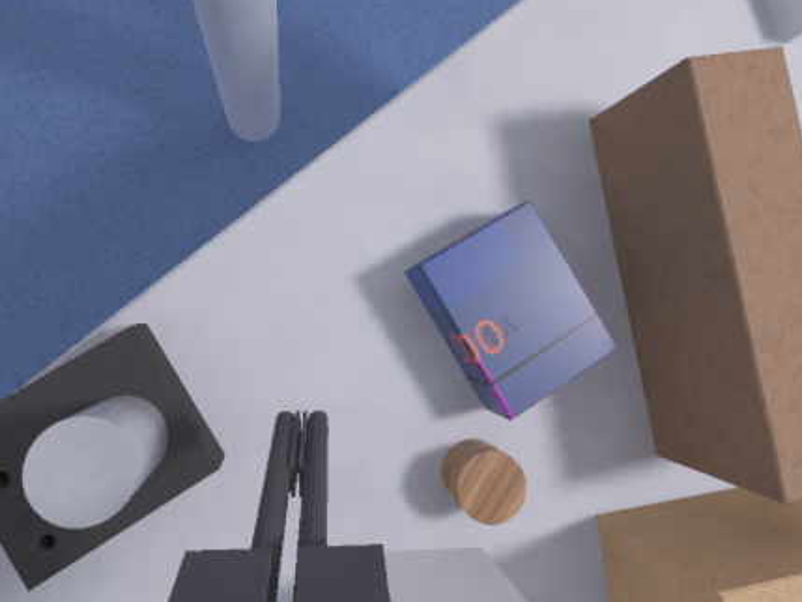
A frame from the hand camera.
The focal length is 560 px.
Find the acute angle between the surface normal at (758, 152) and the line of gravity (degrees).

about 0°

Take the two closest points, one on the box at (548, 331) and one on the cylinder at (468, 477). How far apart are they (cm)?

about 1.3 cm

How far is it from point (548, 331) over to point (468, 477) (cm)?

about 6.3 cm

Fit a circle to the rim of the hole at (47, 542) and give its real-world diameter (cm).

about 0.5 cm

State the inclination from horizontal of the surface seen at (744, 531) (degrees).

about 90°

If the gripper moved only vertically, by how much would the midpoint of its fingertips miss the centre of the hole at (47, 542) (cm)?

about 9.6 cm

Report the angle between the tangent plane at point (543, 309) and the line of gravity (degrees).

about 90°

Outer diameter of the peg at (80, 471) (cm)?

about 3.0 cm

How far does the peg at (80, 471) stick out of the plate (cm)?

about 4.1 cm

